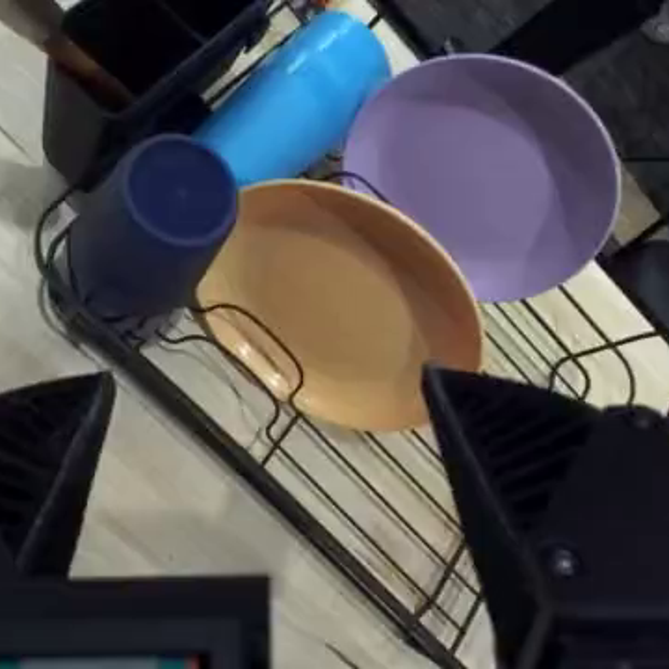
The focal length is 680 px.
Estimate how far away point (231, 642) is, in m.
0.09
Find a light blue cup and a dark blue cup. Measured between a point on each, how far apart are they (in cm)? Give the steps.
Light blue cup: at (288, 93), depth ≈ 41.3 cm
Dark blue cup: at (155, 222), depth ≈ 28.0 cm
Offset in the image plane ≈ 11.5 cm
Depth offset = 41.3 - 28.0 = 13.3 cm
Straight-line distance = √(offset in the image plane² + depth offset²) = √(11.5² + 13.3²) = 17.6 cm
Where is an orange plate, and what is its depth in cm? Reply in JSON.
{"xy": [342, 307], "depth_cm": 39.6}
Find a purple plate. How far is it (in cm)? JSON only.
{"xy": [493, 170], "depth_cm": 44.4}
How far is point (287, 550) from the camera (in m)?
0.45
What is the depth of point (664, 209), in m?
2.13
